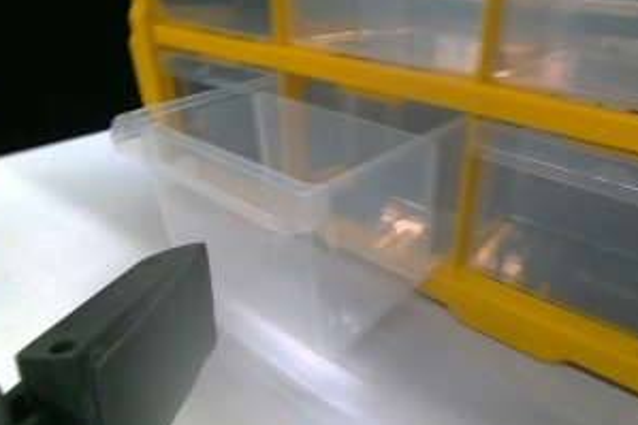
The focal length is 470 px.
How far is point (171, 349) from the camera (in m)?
0.076
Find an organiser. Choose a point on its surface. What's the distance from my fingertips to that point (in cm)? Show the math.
Where the fingertips would meet: at (424, 257), depth ~ 11.2 cm
Organiser: at (299, 184), depth ~ 14.4 cm
Ahead = object depth - fingertip depth = 14.4 - 11.2 = 3.2 cm
Right of the fingertips ~ -3.6 cm
Down from the fingertips ~ -2.1 cm
Distance = sqrt(ahead**2 + right**2 + down**2) = sqrt(3.2**2 + (-3.6)**2 + (-2.1)**2) = 5.3 cm
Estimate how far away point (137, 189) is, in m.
0.359
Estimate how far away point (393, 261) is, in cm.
19.8
